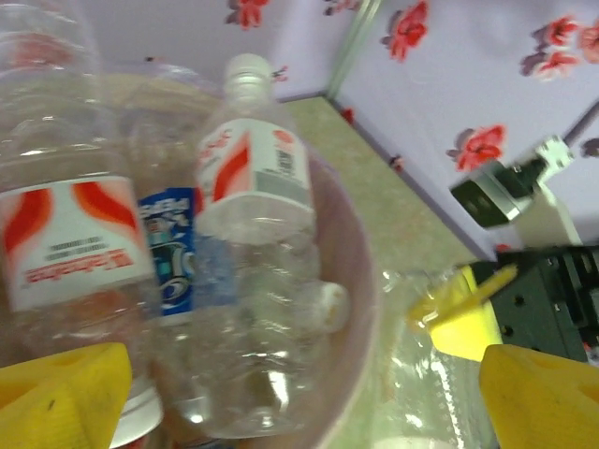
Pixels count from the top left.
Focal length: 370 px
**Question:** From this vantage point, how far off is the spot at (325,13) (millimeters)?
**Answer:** 717mm.

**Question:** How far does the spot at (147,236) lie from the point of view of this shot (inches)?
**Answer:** The spot at (147,236) sits about 8.7in away.

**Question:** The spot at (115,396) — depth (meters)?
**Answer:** I'd say 0.088m.

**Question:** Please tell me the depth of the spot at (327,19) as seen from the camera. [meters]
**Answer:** The camera is 0.731m from the spot at (327,19).

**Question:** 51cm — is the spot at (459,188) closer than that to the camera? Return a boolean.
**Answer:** True

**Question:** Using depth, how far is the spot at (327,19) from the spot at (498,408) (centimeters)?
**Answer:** It's about 79.0cm.

